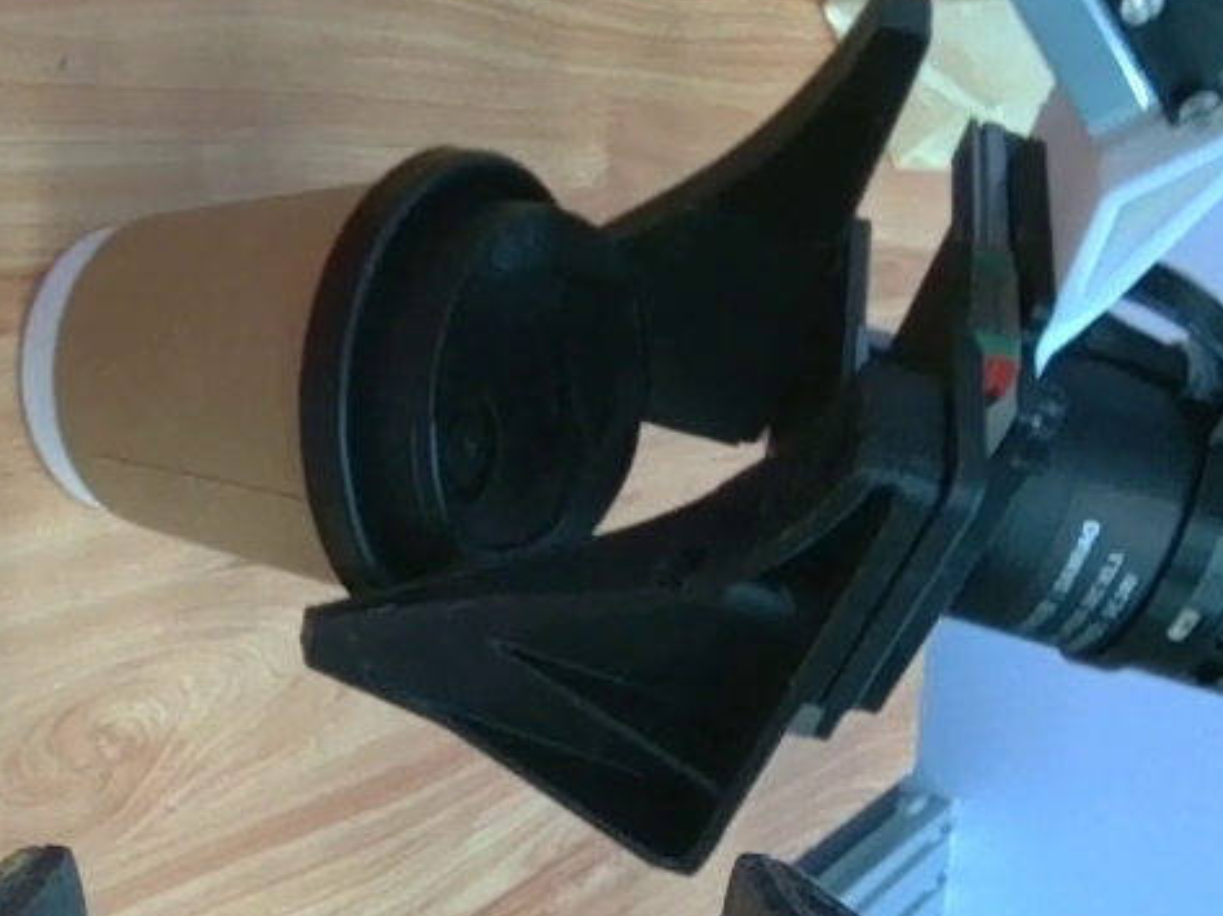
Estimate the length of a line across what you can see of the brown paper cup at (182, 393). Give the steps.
True span: about 6.4 cm
Opposite edges: (169, 538), (200, 208)
Span in the image = sqrt((200 - 169)^2 + (538 - 208)^2) = 331 px
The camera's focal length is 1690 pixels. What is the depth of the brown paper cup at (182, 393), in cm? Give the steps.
Depth = focal length * true span / span in the image = 1690 * 6.4 / 331 = 32.7 cm
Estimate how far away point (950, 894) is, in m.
0.94
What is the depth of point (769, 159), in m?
0.32
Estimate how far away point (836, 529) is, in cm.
23.7
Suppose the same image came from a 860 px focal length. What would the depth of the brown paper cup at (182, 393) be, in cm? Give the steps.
Depth = focal length * true span / span in the image = 860 * 6.4 / 331 = 16.6 cm
